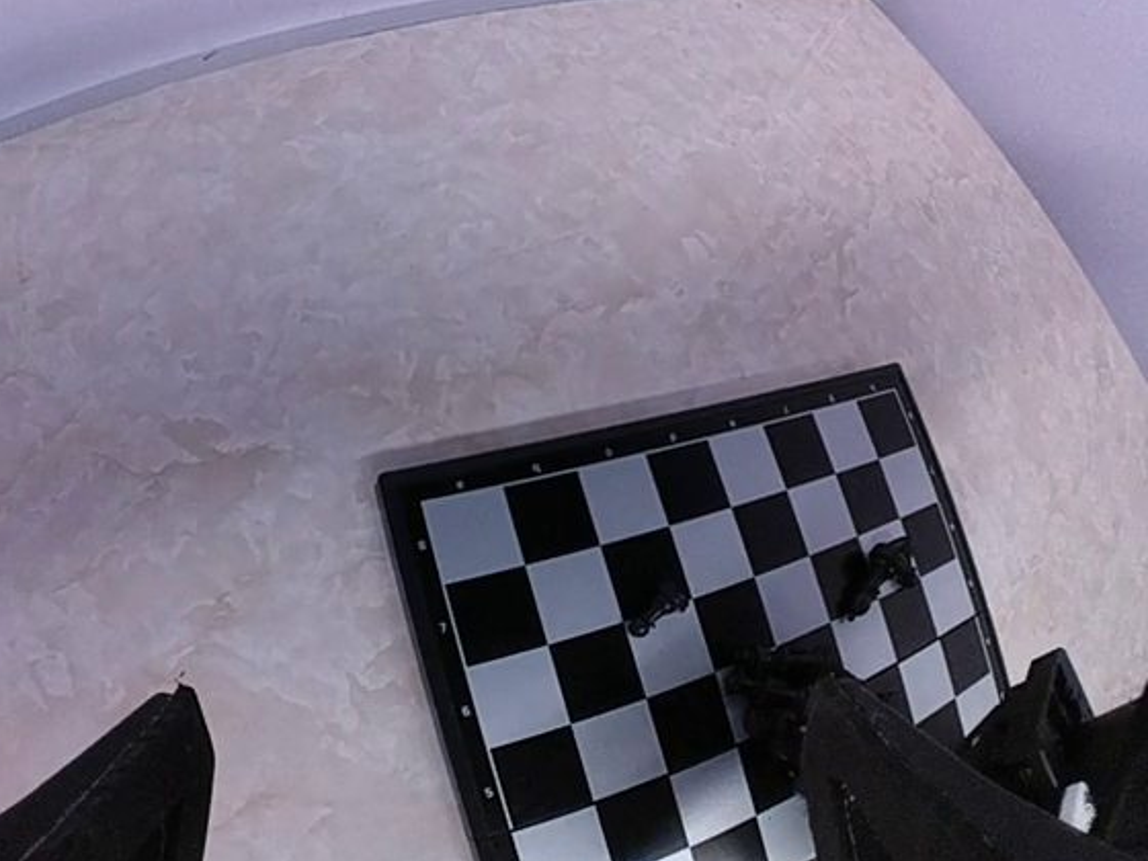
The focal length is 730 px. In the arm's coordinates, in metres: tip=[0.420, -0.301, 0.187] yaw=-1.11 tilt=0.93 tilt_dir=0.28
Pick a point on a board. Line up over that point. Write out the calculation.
Board: pixel (534, 646)
Going straight down, the gripper lands at: (395, 719)
Gap right in the picture ≈ 0.050 m
Gap up in the picture ≈ 0.027 m
Picture right, in the arm's axes = (cos(yaw), sin(yaw)) = (cos(-1.11), sin(-1.11)) = (0.445, -0.896)
Picture up, in the arm's axes = (-sin(yaw), cos(yaw)) = (0.896, 0.445)
Move = gap right × picture right + gap up × picture up = 0.050 × (0.445, -0.896) + 0.027 × (0.896, 0.445) = (0.046, -0.033) m
New position = tip + move = (0.420, -0.301) + (0.046, -0.033) = (0.466, -0.334) m
Distance to move = √(0.046² + (-0.033)²) = 0.057 m
Lined up to begin with (within 0.02 m)? 0.057 ≥ 0.02, so no
